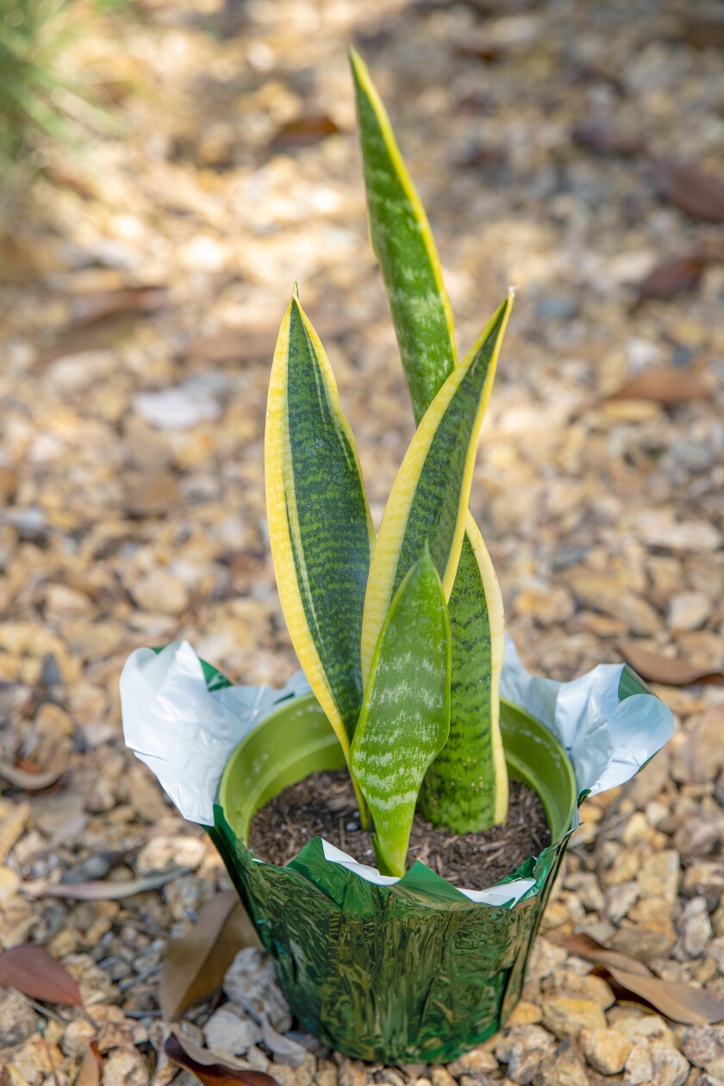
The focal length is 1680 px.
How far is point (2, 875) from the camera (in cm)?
76.0
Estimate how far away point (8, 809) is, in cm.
79.4
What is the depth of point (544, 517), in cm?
97.5
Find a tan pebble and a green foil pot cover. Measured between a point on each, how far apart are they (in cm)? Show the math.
Tan pebble: pixel (571, 1015), depth ≈ 68.9 cm
Green foil pot cover: pixel (359, 913), depth ≈ 59.9 cm
Difference in the image plane ≈ 10.7 cm
Depth difference = 68.9 − 59.9 = 9.0 cm
Straight-line distance = √(difference in the image plane² + depth difference²) = √(10.7² + 9.0²) = 14.0 cm
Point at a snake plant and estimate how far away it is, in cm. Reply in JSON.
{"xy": [421, 552], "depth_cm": 55.8}
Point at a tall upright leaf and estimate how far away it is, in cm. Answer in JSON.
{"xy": [427, 376], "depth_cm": 59.1}
